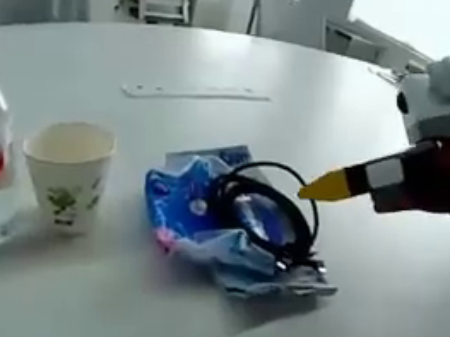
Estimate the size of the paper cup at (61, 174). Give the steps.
Actual size ≈ 8.9 cm
Edge pixels: (49, 222), (75, 121)
Size in pixels = √((75 − 49)² + (222 − 121)²) = 104 px
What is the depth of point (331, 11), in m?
2.548
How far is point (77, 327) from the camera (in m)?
0.240
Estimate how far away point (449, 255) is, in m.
0.391
